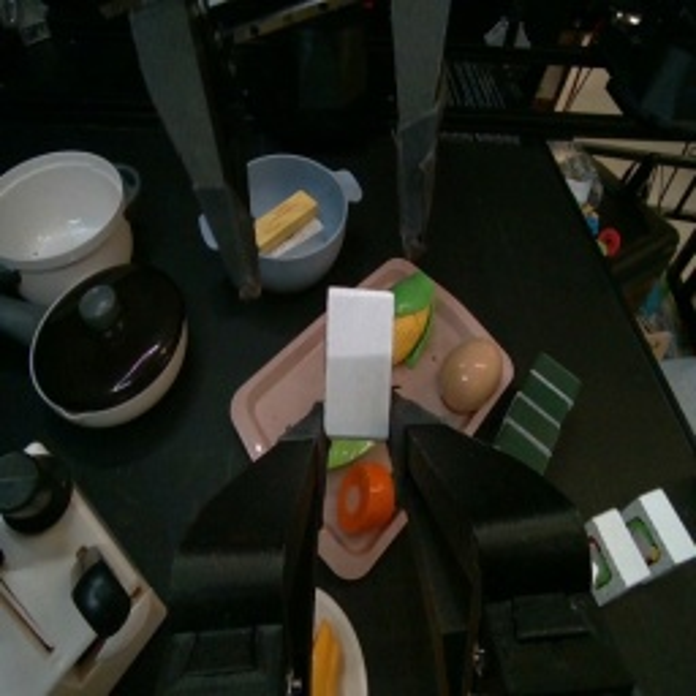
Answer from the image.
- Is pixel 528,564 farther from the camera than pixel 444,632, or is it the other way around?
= pixel 444,632
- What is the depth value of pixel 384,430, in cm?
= 12.7
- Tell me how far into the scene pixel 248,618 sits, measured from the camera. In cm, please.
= 6.9
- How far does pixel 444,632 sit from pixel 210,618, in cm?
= 5.7
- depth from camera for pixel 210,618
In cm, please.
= 6.9
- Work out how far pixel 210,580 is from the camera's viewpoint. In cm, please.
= 7.0
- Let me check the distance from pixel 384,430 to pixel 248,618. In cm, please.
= 6.5
